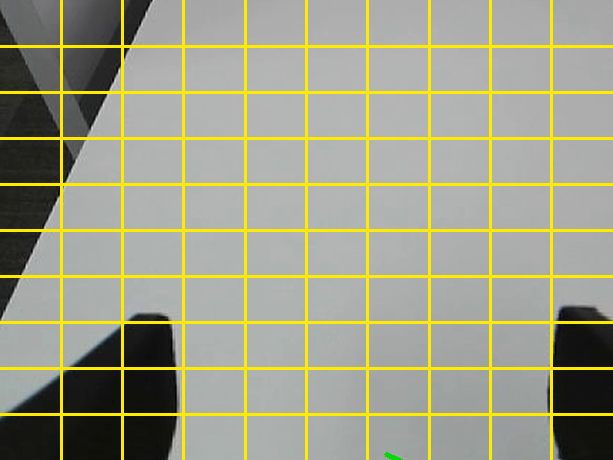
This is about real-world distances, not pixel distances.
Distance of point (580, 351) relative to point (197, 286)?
about 0.356 meters
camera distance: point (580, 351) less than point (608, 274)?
yep
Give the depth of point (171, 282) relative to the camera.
about 0.449 meters
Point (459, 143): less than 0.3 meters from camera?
nope
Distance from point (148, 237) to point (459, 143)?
about 0.223 meters
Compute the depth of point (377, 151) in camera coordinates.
about 0.495 meters
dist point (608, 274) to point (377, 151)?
about 0.174 meters
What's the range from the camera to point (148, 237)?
about 0.474 meters
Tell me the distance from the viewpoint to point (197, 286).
about 0.444 meters
